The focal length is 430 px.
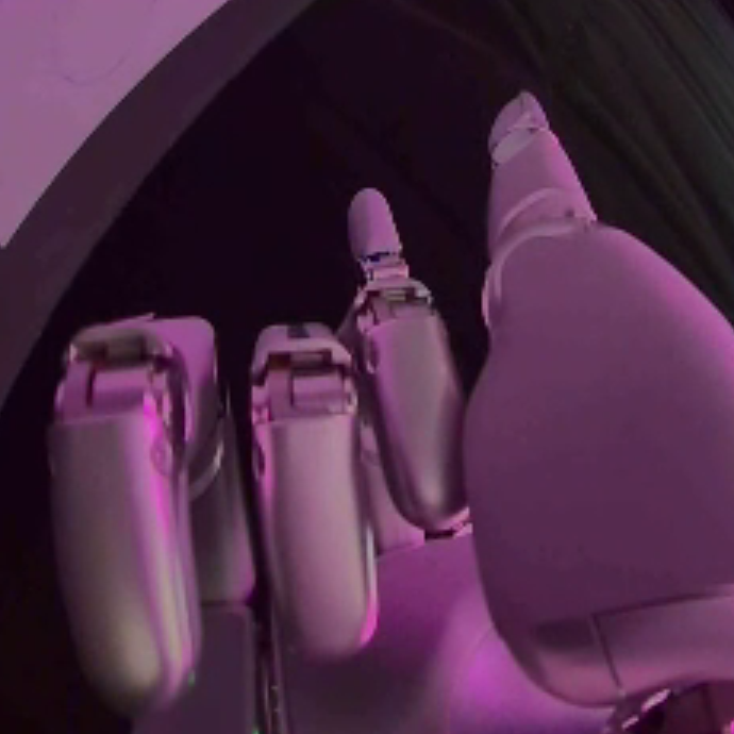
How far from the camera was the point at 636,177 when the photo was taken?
0.938 metres

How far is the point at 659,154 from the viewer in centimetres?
99.2

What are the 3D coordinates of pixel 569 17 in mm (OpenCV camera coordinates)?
(558, -823, 978)

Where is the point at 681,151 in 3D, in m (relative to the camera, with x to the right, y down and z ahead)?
(0.994, -0.547, 1.045)

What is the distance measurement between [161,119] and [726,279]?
1439 mm

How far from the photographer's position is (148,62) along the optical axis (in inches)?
8.59

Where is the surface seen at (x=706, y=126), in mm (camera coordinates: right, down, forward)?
(1257, -717, 1152)

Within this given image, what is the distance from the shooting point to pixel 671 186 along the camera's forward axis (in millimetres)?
986

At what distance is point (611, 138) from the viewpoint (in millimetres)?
929

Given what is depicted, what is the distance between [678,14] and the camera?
4.235 feet

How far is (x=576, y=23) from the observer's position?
0.985 meters

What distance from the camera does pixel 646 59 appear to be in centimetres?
109.0

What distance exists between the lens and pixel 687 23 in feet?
4.280
